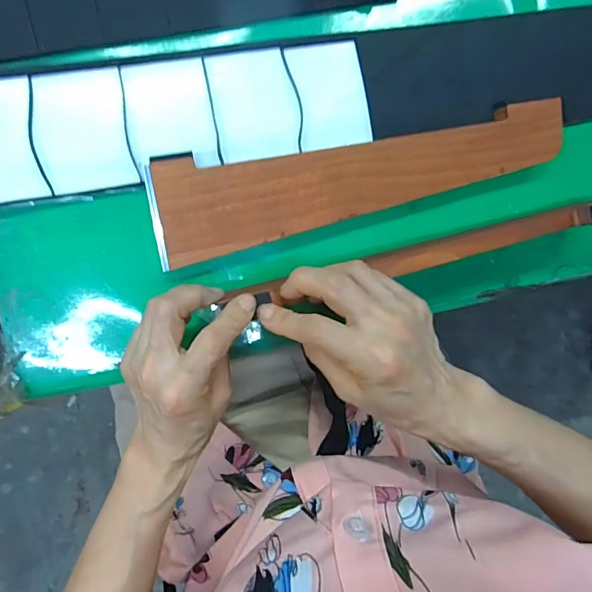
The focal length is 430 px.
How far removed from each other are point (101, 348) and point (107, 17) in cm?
25.3

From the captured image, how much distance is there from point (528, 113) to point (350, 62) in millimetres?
153

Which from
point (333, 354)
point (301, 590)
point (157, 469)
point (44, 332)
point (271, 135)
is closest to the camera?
point (301, 590)

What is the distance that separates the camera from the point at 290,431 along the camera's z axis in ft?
1.257

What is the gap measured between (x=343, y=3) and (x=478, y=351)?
1028 millimetres

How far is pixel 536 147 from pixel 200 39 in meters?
0.291

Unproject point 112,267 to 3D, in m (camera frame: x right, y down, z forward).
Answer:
(-0.144, -0.023, 0.315)

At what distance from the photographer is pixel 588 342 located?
4.223 ft

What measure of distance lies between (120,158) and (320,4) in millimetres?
209

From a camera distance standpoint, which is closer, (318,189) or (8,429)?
(318,189)

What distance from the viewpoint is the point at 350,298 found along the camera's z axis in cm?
24.3

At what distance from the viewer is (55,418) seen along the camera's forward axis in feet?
3.044

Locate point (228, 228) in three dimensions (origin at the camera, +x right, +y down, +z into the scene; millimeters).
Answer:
(-53, -52, 318)

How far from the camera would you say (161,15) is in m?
0.311

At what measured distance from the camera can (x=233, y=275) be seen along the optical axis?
350 millimetres

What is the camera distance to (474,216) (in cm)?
40.6

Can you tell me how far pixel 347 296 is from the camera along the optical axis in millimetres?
243

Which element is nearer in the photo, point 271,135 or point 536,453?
point 536,453

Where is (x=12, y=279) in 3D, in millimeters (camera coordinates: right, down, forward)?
(-213, -12, 293)

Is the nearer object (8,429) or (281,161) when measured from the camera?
(281,161)

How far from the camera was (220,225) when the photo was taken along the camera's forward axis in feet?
1.035

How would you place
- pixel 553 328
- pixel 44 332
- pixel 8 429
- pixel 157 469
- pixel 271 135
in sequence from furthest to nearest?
pixel 553 328 → pixel 8 429 → pixel 271 135 → pixel 44 332 → pixel 157 469

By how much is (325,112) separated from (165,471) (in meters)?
0.293
